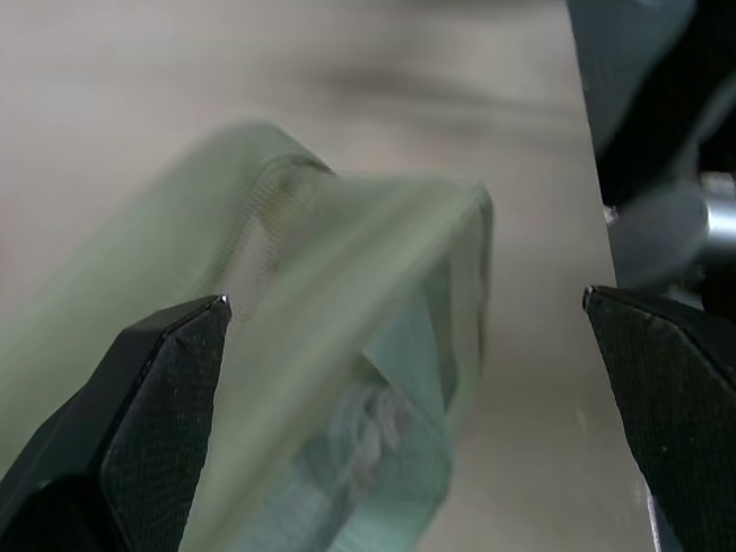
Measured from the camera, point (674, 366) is 7.5 cm away.
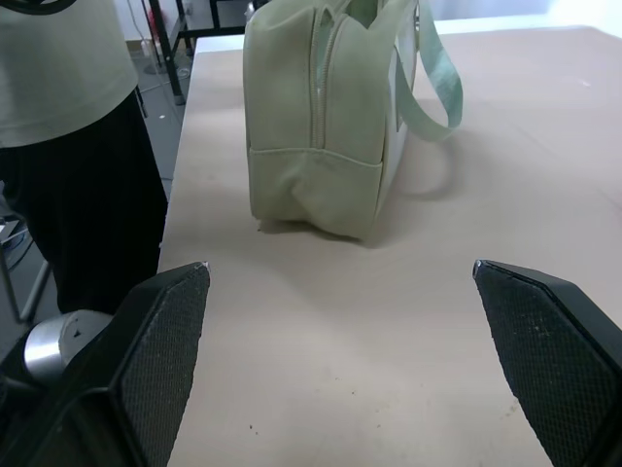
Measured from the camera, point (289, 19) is 21.5 cm away.
